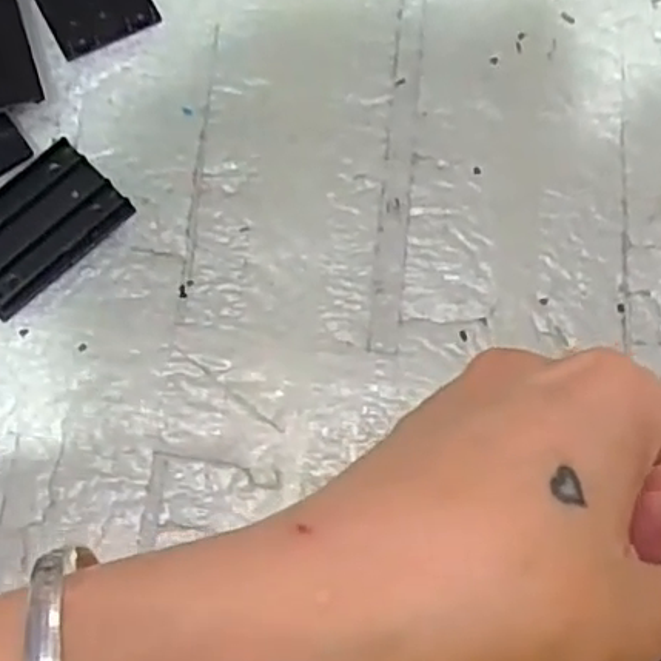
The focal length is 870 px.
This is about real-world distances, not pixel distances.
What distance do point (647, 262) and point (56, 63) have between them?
0.207m

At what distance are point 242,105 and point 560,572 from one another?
200 mm

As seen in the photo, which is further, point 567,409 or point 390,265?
point 390,265

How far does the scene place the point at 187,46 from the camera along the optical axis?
1.003ft

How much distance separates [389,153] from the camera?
0.295 m

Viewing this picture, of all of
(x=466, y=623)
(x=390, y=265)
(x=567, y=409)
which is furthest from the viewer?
(x=390, y=265)

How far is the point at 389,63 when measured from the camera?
308 mm

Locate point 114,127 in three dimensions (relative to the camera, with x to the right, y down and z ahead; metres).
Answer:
(-0.072, -0.067, 0.293)

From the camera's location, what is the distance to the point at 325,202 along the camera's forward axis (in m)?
0.288

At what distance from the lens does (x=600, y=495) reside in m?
0.170

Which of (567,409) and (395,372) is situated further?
(395,372)

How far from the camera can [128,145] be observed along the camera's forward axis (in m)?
0.290

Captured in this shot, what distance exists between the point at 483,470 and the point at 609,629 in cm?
3.7

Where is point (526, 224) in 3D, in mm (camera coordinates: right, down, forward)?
(63, -34, 289)

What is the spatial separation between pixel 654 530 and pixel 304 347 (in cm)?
11.2

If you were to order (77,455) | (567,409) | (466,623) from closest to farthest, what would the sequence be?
(466,623) → (567,409) → (77,455)

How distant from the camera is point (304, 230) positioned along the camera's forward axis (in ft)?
0.932

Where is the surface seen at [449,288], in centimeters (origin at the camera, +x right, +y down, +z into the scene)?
(3.7, -1.3, 28.0)

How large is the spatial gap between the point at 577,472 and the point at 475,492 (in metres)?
0.022

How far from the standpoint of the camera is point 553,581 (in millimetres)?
153

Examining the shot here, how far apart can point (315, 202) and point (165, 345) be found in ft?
0.223

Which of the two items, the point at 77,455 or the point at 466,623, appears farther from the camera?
the point at 77,455

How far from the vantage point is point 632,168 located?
299 mm
